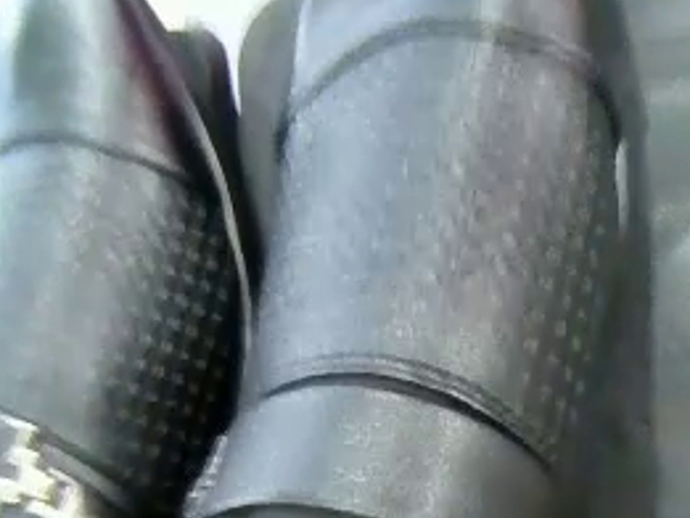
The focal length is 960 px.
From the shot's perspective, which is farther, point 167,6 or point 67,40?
point 167,6

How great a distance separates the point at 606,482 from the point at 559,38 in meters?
0.10

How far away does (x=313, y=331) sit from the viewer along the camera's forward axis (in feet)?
0.56

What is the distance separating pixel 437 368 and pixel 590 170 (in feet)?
0.18

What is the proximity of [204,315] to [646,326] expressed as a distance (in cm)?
11.1

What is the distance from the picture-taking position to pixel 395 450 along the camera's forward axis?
0.15 m

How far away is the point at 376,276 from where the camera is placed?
171 millimetres

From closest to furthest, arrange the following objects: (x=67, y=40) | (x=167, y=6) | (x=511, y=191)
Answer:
1. (x=511, y=191)
2. (x=67, y=40)
3. (x=167, y=6)

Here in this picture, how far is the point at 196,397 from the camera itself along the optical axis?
24.2 cm

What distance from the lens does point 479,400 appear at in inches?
6.18

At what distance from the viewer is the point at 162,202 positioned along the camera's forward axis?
0.813 ft

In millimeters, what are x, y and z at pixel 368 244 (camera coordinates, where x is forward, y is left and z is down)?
(175, -4, -3)

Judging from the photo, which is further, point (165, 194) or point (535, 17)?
point (165, 194)

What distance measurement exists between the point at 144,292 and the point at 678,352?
5.13 inches

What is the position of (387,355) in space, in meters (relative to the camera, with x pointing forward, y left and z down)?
(0.160, -0.007, 0.016)

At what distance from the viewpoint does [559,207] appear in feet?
0.59

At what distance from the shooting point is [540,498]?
15.8 cm

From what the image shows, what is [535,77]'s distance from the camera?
18.8 cm

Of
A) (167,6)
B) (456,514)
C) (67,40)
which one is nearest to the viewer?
(456,514)

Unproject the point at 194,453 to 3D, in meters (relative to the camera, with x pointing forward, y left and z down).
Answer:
(0.240, 0.039, 0.048)

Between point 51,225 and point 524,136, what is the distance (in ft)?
0.42

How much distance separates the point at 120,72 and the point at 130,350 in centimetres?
7.8

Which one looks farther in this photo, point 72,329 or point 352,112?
point 72,329
